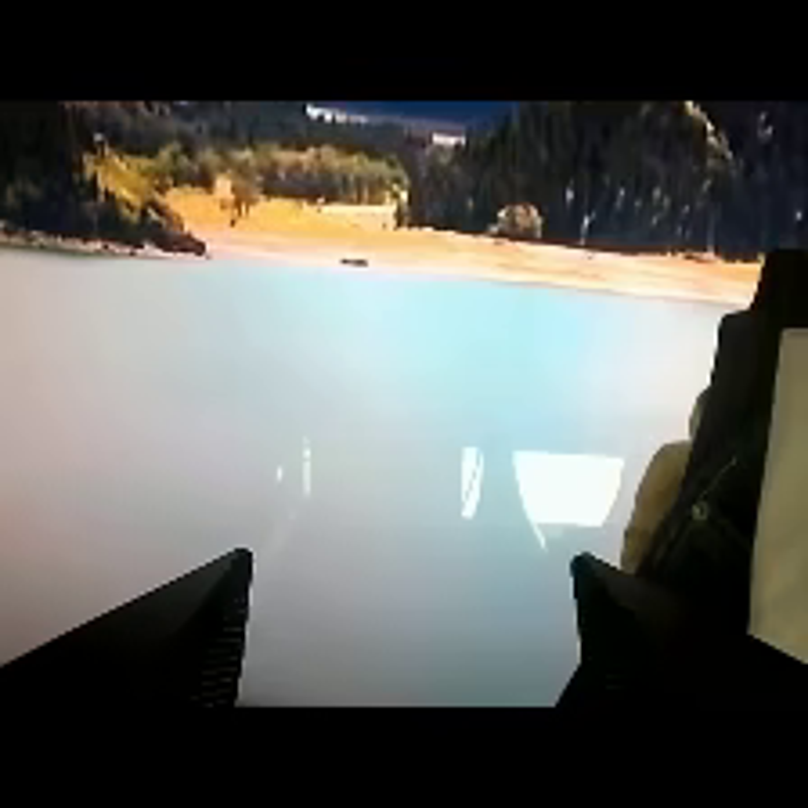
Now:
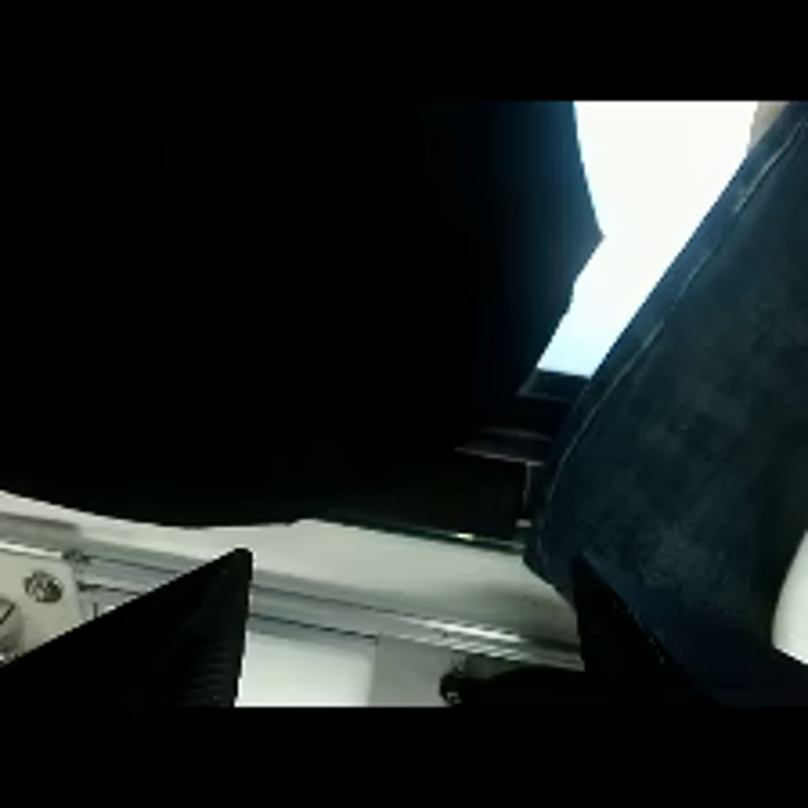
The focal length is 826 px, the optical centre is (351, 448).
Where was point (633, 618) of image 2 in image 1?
on the gripper
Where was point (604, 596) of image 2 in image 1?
on the gripper
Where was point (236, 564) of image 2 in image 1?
on the gripper
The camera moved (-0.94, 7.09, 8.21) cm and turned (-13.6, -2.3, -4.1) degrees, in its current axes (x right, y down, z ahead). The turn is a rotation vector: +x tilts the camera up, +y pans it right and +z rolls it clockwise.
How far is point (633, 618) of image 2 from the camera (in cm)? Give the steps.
Match in image 1: it moves with the camera, so can't triangulate
Estimated depth ≈ 13.6 cm
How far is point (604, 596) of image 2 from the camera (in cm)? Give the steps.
Match in image 1: it moves with the camera, so can't triangulate
Estimated depth ≈ 15.0 cm
